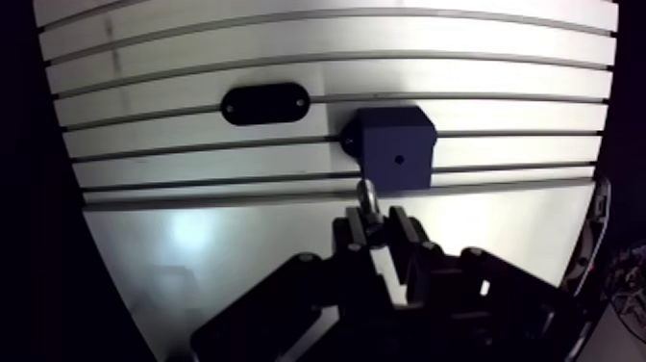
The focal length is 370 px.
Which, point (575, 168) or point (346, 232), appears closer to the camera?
point (346, 232)

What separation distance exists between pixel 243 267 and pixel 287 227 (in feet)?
0.327

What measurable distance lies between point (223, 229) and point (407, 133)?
281 millimetres

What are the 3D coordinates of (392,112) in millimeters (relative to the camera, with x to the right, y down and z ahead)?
(94, -81, 402)

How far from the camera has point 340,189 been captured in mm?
477

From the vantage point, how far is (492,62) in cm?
38.7

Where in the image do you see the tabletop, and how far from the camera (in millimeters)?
(192, 231), 501 millimeters

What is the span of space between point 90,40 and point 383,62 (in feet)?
1.193

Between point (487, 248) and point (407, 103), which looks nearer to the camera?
point (407, 103)

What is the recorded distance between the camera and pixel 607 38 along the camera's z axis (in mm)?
353

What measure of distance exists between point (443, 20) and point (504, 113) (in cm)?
14.3

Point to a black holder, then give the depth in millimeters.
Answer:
(265,104), 407 millimeters

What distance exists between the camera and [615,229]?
1573mm

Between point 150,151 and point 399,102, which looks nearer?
point 399,102

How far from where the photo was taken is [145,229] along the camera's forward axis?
502 millimetres

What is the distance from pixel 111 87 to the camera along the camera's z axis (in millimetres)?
417

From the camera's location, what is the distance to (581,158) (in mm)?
439

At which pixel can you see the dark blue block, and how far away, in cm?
(394, 159), 37.7 cm

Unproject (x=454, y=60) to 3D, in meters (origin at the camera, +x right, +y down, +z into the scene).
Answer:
(0.169, -0.145, 0.390)

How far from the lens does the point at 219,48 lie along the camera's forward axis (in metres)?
0.393
